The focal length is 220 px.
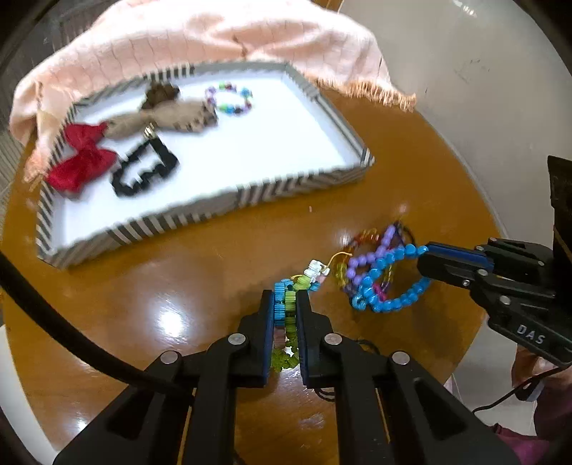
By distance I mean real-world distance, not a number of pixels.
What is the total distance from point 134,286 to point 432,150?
510 millimetres

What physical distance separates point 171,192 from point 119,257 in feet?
0.242

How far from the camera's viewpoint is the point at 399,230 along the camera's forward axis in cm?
21.9

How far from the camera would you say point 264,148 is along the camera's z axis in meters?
0.220

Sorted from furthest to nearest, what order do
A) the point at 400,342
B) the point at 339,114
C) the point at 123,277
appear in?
the point at 339,114 > the point at 400,342 > the point at 123,277

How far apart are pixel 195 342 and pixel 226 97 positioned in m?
0.284

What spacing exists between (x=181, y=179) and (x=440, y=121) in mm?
579

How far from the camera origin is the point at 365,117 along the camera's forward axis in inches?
12.32

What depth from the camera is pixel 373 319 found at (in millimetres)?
180

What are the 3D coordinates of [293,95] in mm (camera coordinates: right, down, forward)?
(11, -216, 277)

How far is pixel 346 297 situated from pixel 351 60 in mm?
408

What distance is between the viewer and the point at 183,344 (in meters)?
0.136

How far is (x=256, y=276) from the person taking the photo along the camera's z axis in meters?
0.170

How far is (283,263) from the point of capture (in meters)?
0.179

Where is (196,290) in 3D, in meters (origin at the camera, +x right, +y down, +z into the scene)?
(-0.068, 0.038, 0.153)

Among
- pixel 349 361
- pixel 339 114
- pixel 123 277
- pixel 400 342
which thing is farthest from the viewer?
pixel 339 114

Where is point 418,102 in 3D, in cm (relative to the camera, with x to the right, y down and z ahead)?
(34.6, -35.9, 41.3)

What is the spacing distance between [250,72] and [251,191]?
23.6 cm

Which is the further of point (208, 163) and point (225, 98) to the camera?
point (225, 98)

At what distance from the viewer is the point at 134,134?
180 millimetres

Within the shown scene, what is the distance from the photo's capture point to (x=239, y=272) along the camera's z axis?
0.550 ft

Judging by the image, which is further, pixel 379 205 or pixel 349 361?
pixel 379 205

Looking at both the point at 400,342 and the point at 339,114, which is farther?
the point at 339,114
